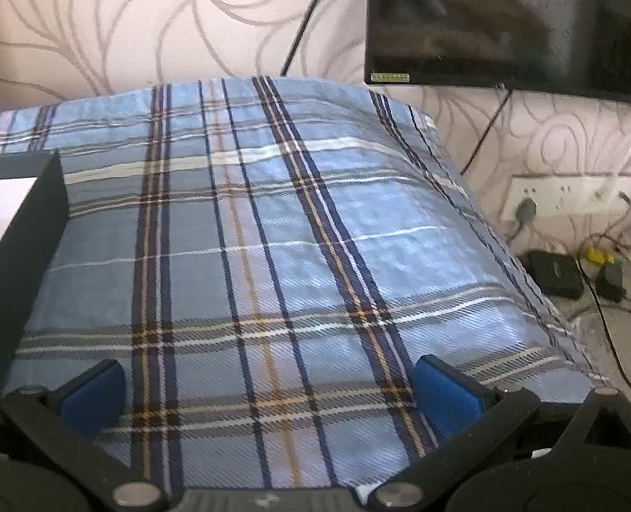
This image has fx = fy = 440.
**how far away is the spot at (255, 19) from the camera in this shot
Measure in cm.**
About 45.1 cm.

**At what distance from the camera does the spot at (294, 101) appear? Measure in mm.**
It's roughly 334 mm from the lens.

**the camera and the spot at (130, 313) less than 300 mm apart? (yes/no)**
Yes.

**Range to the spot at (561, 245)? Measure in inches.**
Around 31.4 in.

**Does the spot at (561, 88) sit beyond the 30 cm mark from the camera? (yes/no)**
Yes.

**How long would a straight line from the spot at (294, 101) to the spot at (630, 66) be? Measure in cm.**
The distance is about 51.9 cm.

